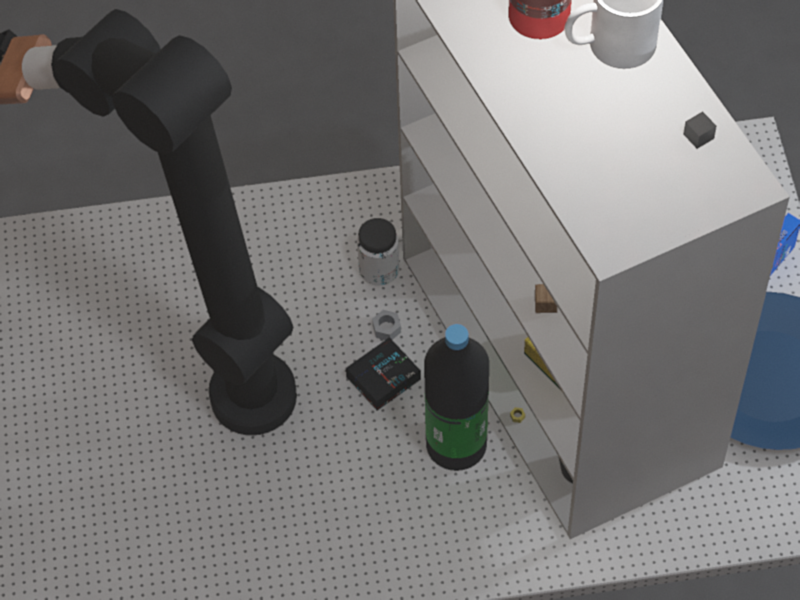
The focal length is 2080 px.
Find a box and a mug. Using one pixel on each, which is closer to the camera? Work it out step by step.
Box: at (383, 373), depth: about 300.5 cm
Mug: at (619, 31), depth: about 240.4 cm
Comparison: 240.4 < 300.5
Answer: mug
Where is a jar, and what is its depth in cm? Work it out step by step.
Pixel: (378, 251)
Opposite edges: (358, 252), (398, 252)
Apparent size = 398 - 358 = 40 px
Real size: about 5.9 cm
Depth = focal length * real size / apparent size = 2080 * 5.9 / 40 = 306.8 cm
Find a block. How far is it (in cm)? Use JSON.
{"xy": [544, 300], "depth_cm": 266.1}
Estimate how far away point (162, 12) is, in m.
4.439
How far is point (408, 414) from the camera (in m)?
3.003
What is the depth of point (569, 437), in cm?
277.9
